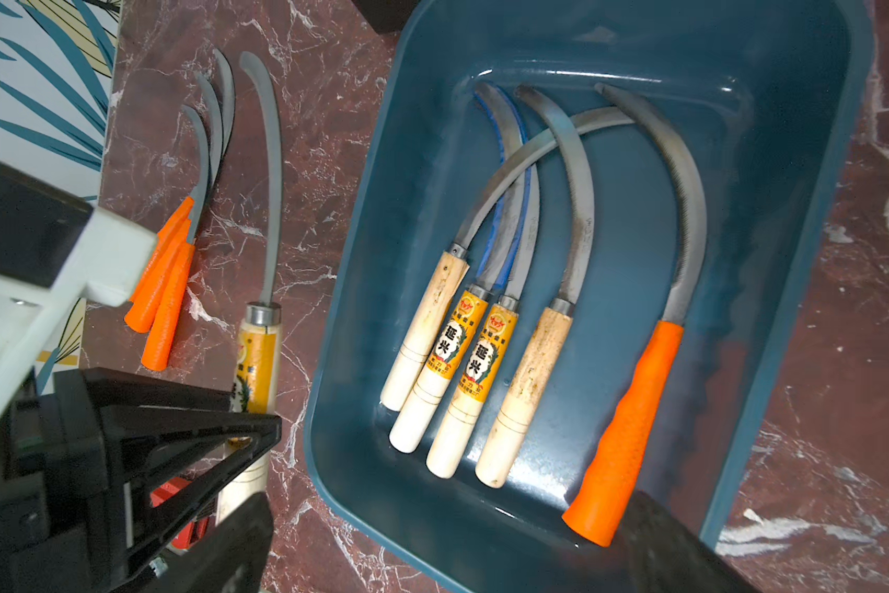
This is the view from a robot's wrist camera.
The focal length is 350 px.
Give the distance from the end effector fingertips to the dark teal tray located at 751,72. Tell me briefly. -> Approximately 28.9 cm.
Give the distance from the end effector fingertips to the orange-handled sickle located at 595,513. Tell me briefly. -> Approximately 18.6 cm.
